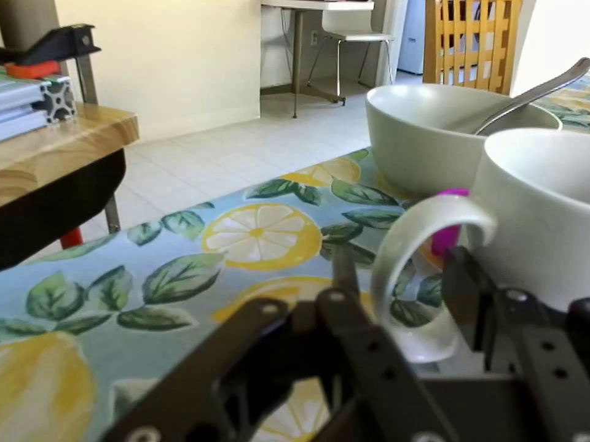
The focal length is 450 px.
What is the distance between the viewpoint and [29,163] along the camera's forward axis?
0.363 metres

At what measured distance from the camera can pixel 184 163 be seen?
227.1 centimetres

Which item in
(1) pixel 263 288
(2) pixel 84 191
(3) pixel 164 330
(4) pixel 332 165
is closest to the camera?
(3) pixel 164 330

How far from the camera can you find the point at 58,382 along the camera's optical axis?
0.181 m

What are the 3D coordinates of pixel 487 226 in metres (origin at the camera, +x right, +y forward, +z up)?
(0.061, 0.140, -0.002)

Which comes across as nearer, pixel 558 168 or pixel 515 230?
pixel 515 230

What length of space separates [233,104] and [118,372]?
2798mm

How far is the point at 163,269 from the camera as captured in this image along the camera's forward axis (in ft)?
0.818

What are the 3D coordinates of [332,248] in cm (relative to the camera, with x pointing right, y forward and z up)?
(2.3, 27.5, -1.7)

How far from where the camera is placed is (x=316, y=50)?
3.705 metres

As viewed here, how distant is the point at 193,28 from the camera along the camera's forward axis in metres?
2.475

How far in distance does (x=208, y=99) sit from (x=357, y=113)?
3.640 ft

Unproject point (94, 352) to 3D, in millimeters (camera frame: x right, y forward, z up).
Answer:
(-84, 194, -55)

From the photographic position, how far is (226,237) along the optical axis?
281 millimetres

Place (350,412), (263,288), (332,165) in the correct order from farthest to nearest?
(332,165), (263,288), (350,412)

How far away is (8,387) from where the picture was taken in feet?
0.586

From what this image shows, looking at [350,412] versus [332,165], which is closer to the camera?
[350,412]

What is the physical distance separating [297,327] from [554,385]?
0.200 ft

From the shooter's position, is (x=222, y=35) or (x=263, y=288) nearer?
(x=263, y=288)

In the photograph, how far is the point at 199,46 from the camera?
2538 mm

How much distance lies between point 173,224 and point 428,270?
0.527ft

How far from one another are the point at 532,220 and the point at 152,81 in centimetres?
253.3
